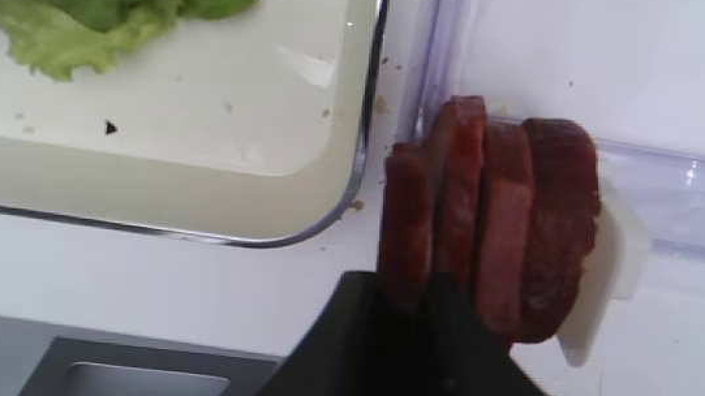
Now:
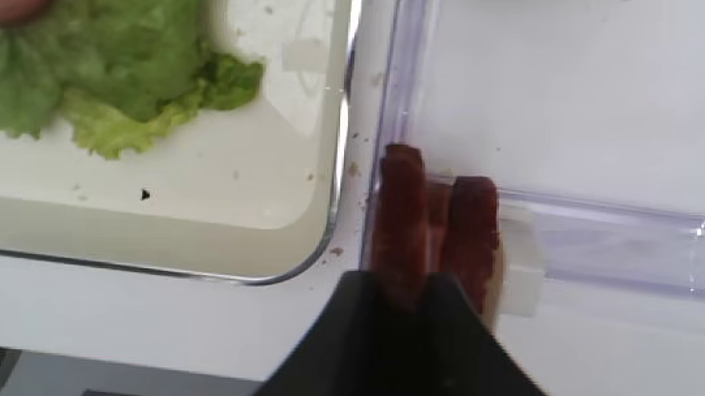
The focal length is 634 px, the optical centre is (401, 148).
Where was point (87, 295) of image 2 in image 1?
[40, 251]
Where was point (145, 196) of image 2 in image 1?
[110, 129]
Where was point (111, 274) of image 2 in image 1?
[69, 227]
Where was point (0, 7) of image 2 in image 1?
out of view
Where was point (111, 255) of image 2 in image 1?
[64, 208]
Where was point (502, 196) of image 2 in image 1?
hidden
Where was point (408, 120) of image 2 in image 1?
[455, 43]
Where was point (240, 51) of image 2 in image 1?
out of view
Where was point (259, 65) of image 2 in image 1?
out of view
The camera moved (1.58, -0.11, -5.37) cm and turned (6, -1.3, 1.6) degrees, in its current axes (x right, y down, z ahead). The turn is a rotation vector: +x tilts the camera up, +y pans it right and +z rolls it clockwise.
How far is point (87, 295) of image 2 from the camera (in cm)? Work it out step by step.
Match in image 1: (40, 251)
Lens distortion: small
With the camera's turn undone = (40, 251) rotated by (-6, 1.3, -1.6) degrees = (55, 329)
Disparity in y = 329 - 295 = 34 px
Pixels from centre = 329 - 148 = 181 px
Depth = (focal length · move down - pixels from centre · move ahead) / disparity = (634 · (-0.11) - 181 · (-5.37)) / 34 = (-69.74 - (-971.97)) / 34 = 902.23 / 34 = 26.5 cm
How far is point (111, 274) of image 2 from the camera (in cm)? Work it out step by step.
Match in image 1: (69, 227)
Lens distortion: small
With the camera's turn undone = (69, 227) rotated by (-6, 1.3, -1.6) degrees = (84, 303)
Disparity in y = 303 - 274 = 29 px
Pixels from centre = 303 - 148 = 155 px
Depth = (focal length · move down - pixels from centre · move ahead) / disparity = (634 · (-0.11) - 155 · (-5.37)) / 29 = (-69.74 - (-832.35)) / 29 = 762.61 / 29 = 26.3 cm
